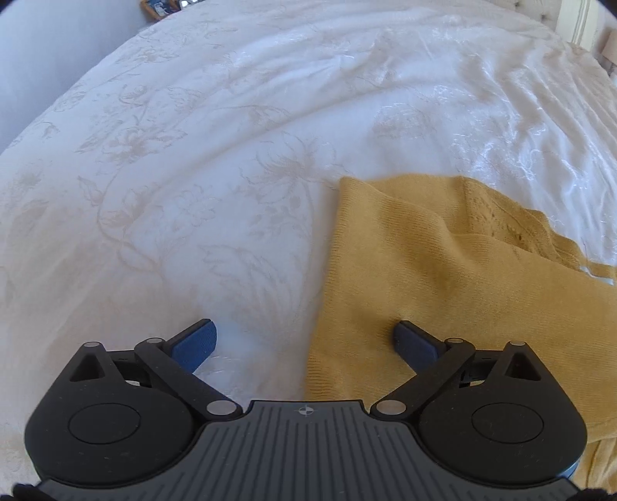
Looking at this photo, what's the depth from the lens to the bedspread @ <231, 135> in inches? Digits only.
8.6
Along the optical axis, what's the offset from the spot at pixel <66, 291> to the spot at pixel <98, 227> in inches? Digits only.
1.1
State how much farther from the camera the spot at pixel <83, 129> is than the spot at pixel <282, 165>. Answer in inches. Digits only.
2.2
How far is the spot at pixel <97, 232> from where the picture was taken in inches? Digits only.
6.9
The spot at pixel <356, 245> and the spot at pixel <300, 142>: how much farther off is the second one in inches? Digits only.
1.9
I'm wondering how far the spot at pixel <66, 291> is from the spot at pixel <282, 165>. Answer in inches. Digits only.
7.2
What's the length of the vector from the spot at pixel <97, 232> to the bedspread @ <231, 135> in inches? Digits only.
5.3
